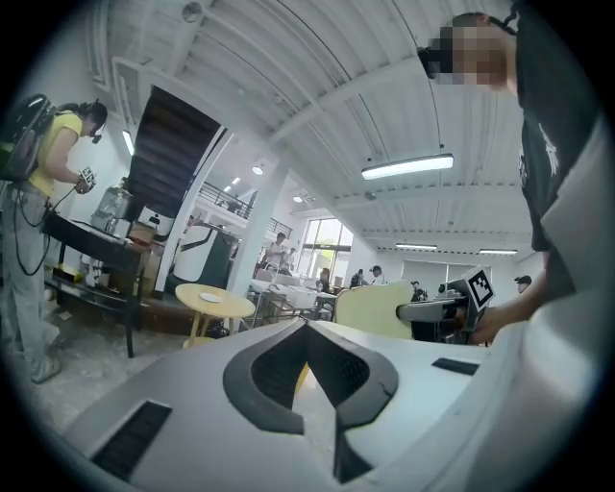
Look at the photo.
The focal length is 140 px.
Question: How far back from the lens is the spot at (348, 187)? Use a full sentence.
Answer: The spot at (348, 187) appears at a camera distance of 264 centimeters.

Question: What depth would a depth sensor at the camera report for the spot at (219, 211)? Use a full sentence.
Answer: From the look of it, the spot at (219, 211) is 593 centimeters from the camera.

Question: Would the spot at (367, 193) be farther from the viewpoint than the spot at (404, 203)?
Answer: No

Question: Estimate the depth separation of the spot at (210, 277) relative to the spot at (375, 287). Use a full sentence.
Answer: Depth-wise, the spot at (210, 277) exceeds the spot at (375, 287) by 150 centimeters.

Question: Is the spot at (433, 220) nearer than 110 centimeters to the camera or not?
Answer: No

